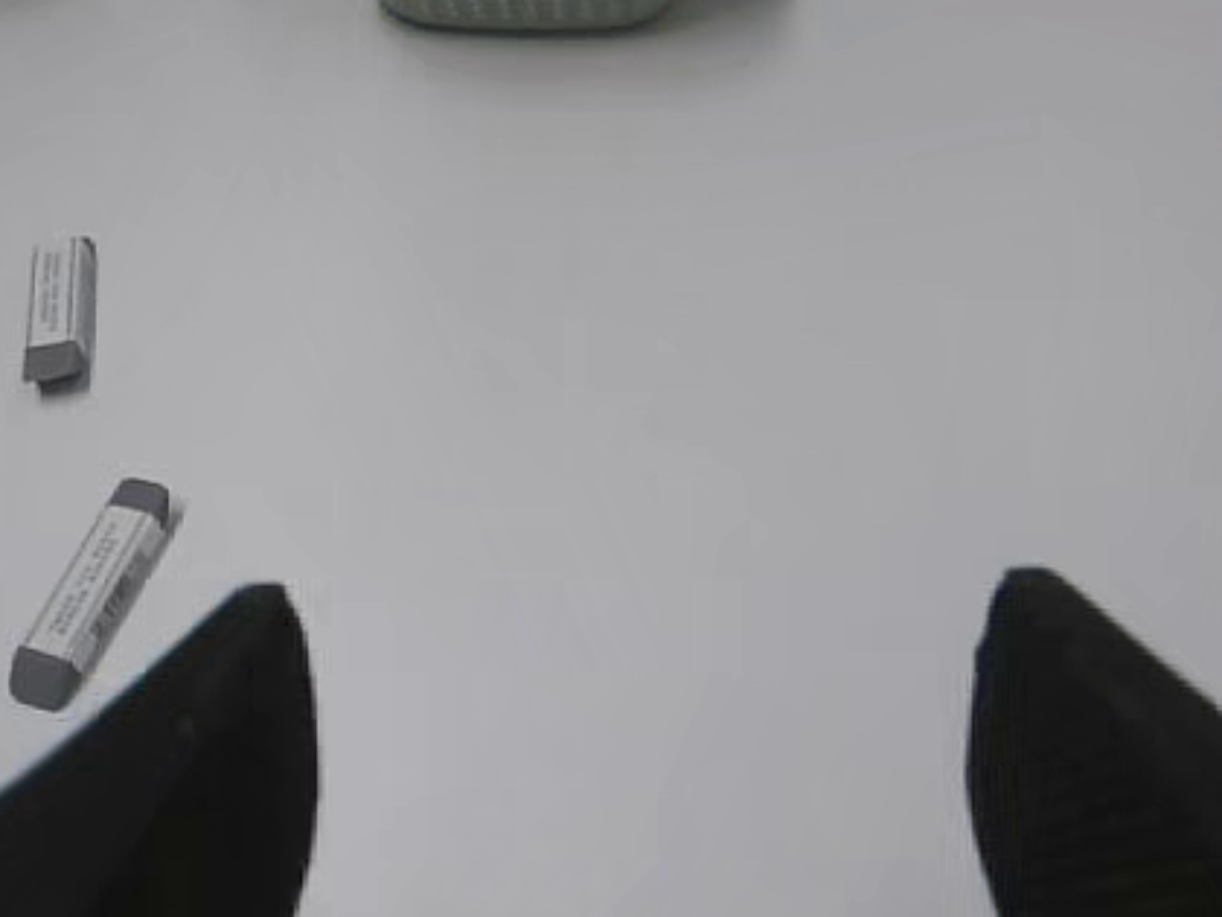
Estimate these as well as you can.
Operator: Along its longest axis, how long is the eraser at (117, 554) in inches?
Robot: 2.6
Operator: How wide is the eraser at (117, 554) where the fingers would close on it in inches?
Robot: 0.8
